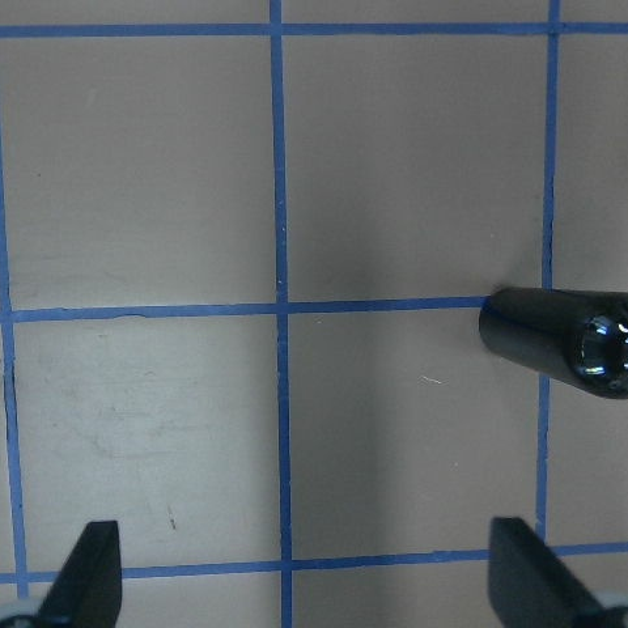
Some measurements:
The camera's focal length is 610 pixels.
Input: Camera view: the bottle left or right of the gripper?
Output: Right
